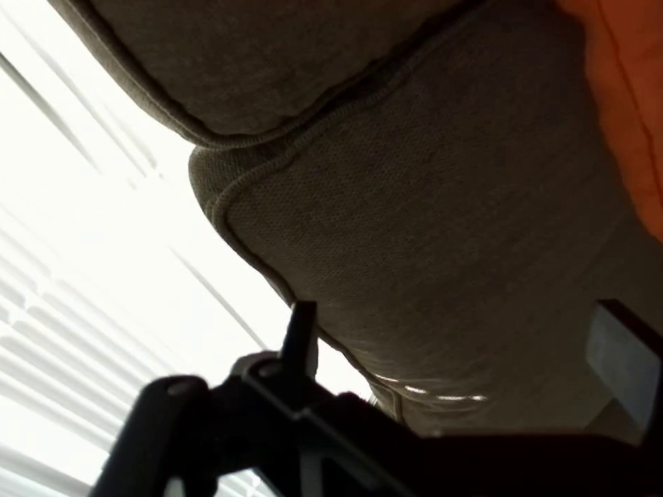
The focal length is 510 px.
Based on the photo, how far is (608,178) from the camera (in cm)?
44.0

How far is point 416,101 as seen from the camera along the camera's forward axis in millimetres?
360

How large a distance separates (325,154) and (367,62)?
0.069 m

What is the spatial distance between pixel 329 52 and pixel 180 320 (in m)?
0.485

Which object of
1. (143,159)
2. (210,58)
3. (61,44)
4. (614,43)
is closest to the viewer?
(210,58)

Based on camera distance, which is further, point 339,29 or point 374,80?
point 374,80

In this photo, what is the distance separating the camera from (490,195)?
1.299 ft

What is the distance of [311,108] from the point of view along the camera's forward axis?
351 millimetres

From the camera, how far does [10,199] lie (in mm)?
537

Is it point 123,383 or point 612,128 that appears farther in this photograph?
point 123,383

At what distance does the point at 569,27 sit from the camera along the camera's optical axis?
1.249 feet

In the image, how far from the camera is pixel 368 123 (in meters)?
0.357

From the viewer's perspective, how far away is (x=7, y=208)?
537 mm

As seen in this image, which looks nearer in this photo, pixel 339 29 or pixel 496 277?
pixel 339 29

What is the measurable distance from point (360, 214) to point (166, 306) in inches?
15.68

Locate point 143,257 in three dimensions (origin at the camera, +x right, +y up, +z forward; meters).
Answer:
(-0.231, -0.012, 0.642)

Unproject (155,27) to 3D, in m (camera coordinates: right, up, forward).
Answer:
(-0.094, 0.118, 0.277)

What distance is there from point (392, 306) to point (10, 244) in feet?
1.341

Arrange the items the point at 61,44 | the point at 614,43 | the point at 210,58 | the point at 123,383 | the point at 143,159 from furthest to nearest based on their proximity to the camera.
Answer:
1. the point at 123,383
2. the point at 143,159
3. the point at 61,44
4. the point at 614,43
5. the point at 210,58

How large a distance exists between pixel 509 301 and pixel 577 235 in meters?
0.087

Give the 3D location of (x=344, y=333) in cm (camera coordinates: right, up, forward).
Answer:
(1.3, -7.7, 45.6)

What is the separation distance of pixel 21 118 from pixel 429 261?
0.429 meters

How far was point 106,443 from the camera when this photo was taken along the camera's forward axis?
0.707 m
